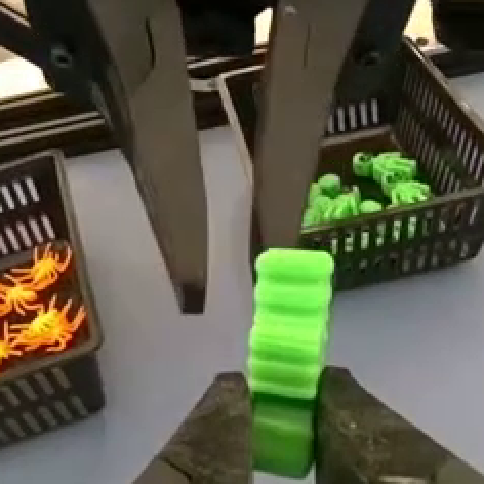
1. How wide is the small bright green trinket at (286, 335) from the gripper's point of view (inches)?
0.4 in
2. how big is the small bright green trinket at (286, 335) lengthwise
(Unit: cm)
3.4 cm
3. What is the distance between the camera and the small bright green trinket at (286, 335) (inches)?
3.8 in
